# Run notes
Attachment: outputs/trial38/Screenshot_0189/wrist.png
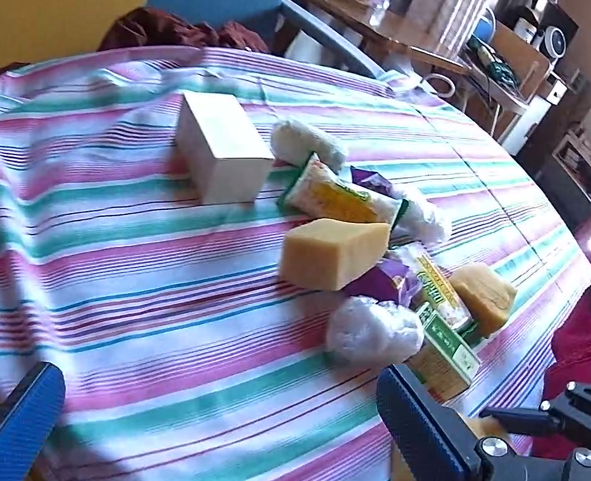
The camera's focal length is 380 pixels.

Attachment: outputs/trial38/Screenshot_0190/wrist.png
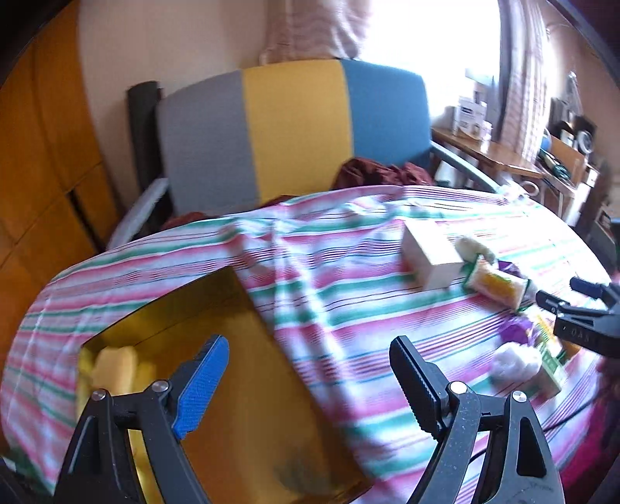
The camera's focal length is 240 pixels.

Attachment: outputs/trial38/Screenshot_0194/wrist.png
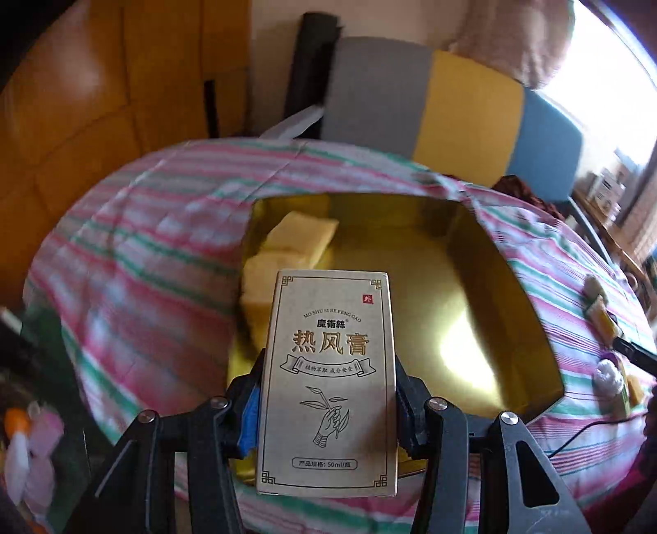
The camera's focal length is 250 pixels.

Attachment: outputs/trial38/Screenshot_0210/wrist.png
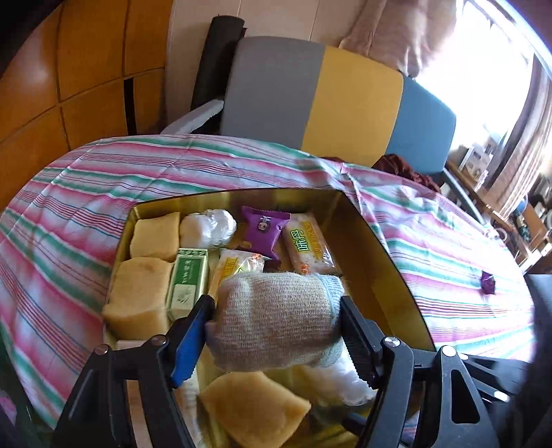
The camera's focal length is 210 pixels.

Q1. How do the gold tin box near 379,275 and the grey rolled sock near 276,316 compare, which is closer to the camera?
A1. grey rolled sock

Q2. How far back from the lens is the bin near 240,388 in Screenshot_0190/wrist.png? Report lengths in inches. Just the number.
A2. 8.9

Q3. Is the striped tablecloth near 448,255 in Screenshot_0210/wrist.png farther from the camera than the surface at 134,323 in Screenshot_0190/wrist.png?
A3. yes

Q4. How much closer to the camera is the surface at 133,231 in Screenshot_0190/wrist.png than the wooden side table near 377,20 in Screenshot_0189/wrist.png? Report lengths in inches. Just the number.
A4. 19.5

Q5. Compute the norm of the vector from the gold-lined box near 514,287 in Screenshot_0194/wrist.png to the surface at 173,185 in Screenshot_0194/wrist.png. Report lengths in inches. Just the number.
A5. 21.8

